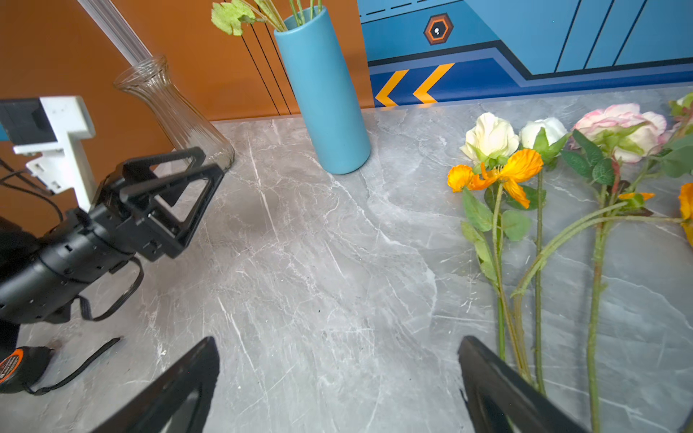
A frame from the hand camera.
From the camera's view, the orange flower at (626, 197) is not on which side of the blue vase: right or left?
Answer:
left
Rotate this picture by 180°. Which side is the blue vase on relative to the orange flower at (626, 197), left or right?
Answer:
right
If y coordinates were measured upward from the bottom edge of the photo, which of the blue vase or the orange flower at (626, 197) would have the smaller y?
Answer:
the orange flower
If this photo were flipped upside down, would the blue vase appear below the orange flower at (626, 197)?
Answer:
yes
